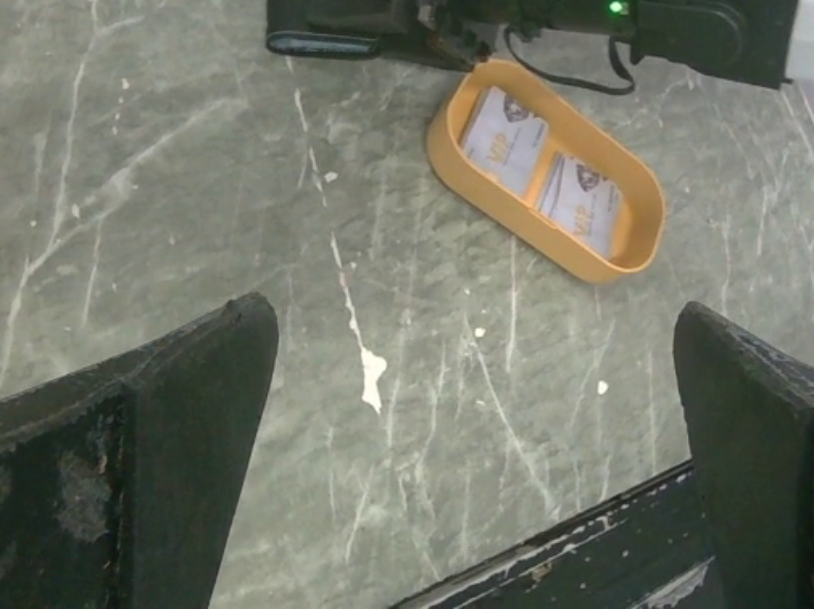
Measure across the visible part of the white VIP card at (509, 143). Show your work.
Real size ≈ 5.8 cm
Endpoints: (472, 117), (535, 161)
Apparent size = sqrt((535 - 472)^2 + (161 - 117)^2) = 77 px
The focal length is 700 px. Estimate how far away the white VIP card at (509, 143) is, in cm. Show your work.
Distance from the camera = focal length * real size / apparent size = 700 * 5.8 / 77 = 52.7 cm
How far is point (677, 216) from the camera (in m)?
0.616
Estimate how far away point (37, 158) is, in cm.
36.5
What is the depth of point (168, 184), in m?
0.396
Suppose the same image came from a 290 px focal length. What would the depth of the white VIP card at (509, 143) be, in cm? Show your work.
Distance from the camera = focal length * real size / apparent size = 290 * 5.8 / 77 = 21.8 cm
